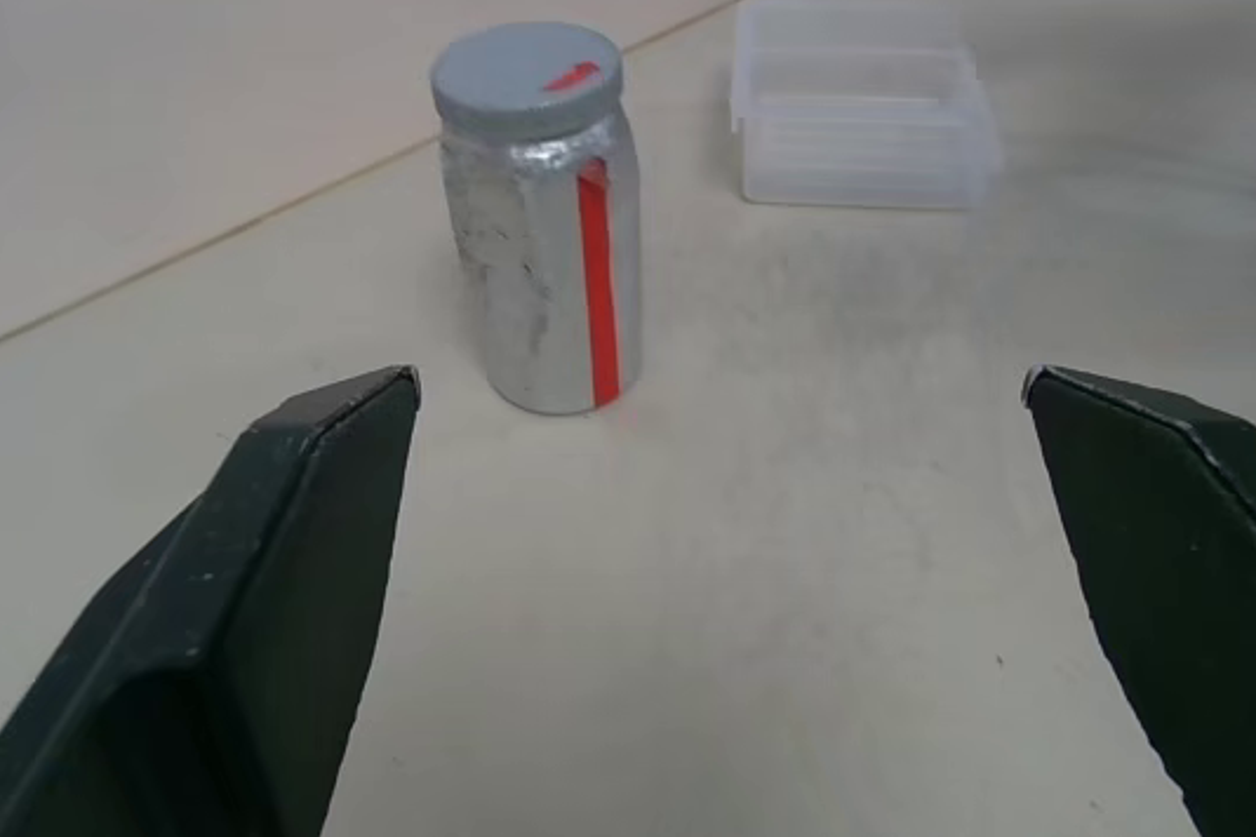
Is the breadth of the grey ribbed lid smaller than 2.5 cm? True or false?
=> false
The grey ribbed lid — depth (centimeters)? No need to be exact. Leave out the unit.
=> 22
